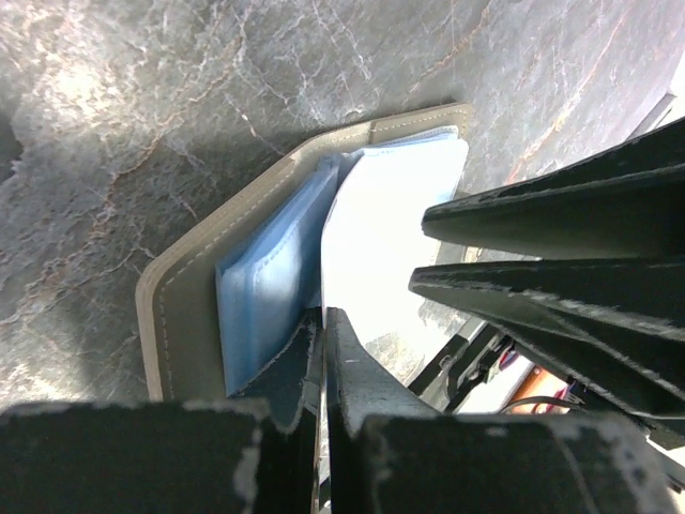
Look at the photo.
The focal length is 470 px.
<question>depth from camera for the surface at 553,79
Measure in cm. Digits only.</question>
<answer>24.7</answer>
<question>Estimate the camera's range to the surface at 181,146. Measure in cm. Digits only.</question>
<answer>10.7</answer>
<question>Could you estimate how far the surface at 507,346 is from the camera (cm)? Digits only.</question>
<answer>41.6</answer>
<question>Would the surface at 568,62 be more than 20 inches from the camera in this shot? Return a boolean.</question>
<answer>false</answer>
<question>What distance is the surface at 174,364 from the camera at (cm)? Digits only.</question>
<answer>13.0</answer>
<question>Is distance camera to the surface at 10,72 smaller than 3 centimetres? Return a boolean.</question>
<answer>false</answer>
